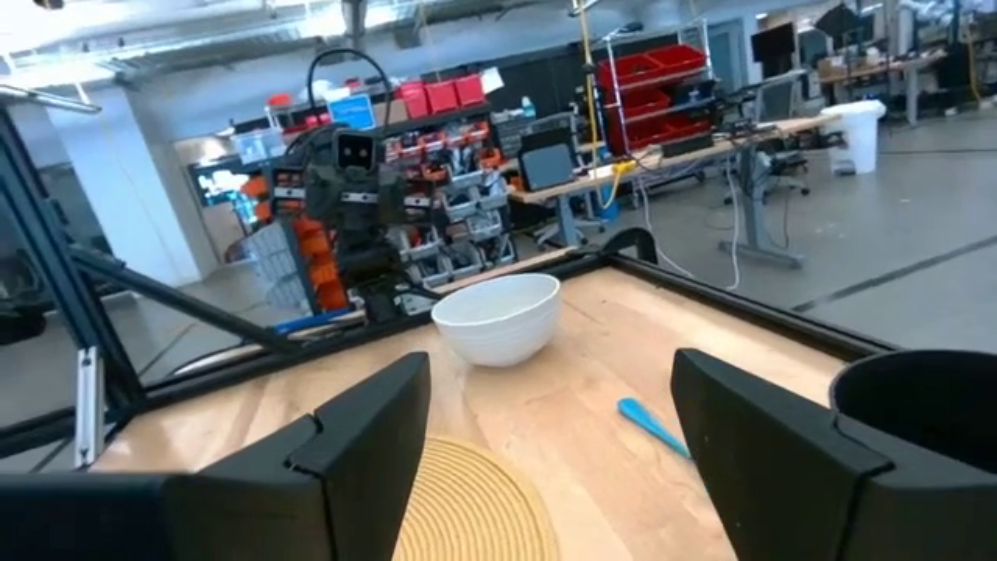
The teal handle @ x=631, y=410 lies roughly 33.9 centimeters from the fingertips.
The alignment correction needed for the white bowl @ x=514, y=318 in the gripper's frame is 0.2 centimeters right and 15.5 centimeters down.
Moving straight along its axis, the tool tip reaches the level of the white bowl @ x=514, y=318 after 36.7 centimeters.
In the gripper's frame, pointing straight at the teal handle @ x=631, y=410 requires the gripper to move down.
